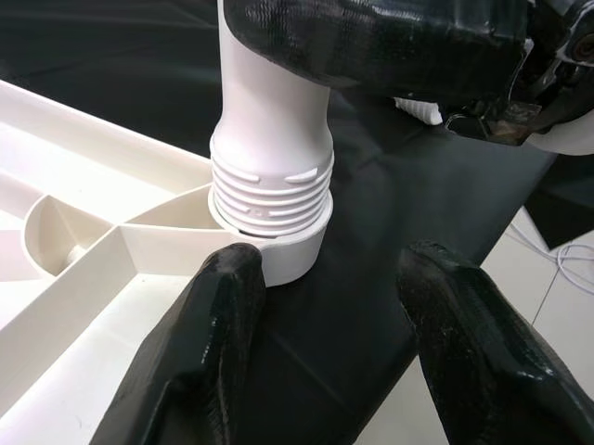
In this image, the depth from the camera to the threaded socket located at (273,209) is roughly 14 centimetres.
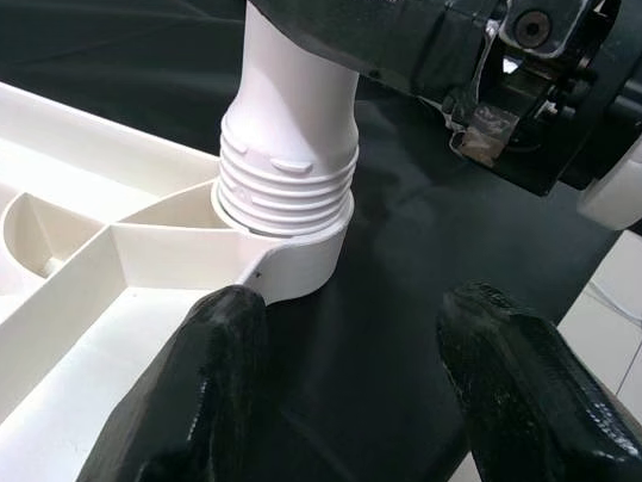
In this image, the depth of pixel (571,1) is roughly 9 centimetres.
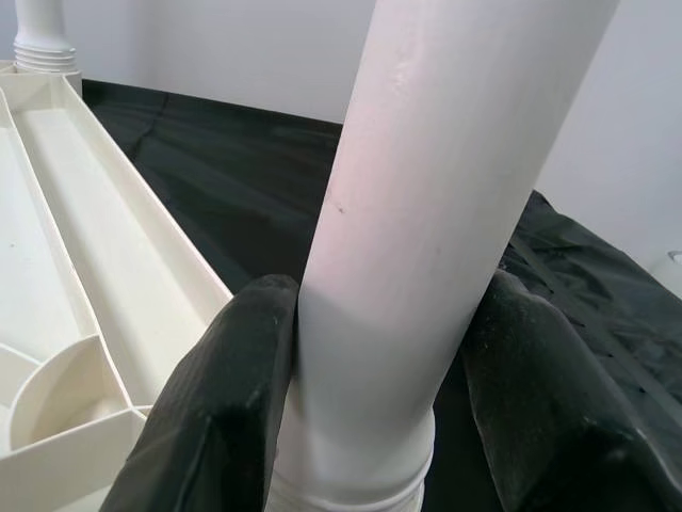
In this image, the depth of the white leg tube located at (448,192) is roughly 6 centimetres.
